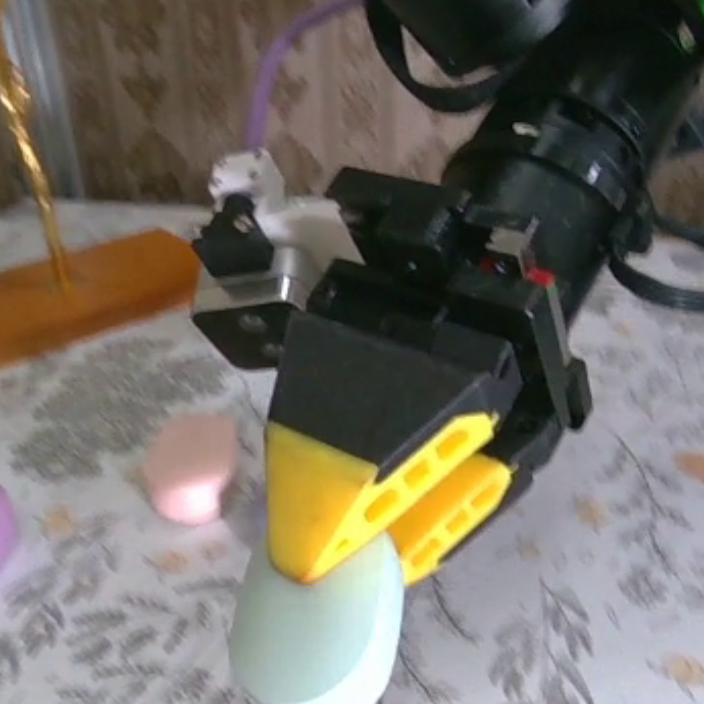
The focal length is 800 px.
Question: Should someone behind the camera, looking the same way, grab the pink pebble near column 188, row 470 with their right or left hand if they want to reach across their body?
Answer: right

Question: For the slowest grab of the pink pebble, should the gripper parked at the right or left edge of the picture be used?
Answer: right

